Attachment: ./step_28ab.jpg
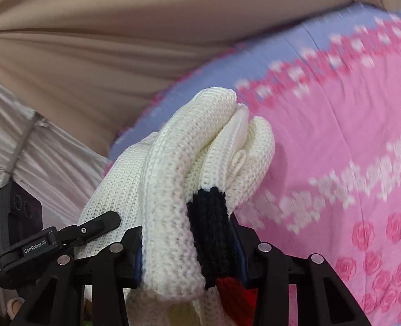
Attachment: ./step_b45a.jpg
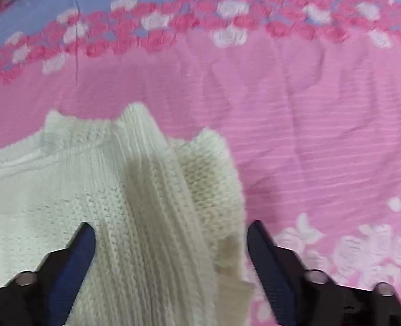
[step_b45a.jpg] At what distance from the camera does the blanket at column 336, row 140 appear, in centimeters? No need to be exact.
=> About 17 cm
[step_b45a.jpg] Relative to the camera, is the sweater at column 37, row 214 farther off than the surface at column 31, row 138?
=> No
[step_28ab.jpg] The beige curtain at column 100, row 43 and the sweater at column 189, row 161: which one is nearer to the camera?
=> The sweater
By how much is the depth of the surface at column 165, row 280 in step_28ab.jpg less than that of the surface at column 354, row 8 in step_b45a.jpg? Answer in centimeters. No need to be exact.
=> 17 cm
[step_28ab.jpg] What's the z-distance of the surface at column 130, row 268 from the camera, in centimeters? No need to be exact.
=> About 7 cm
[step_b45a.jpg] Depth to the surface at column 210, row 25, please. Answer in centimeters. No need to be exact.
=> About 23 cm
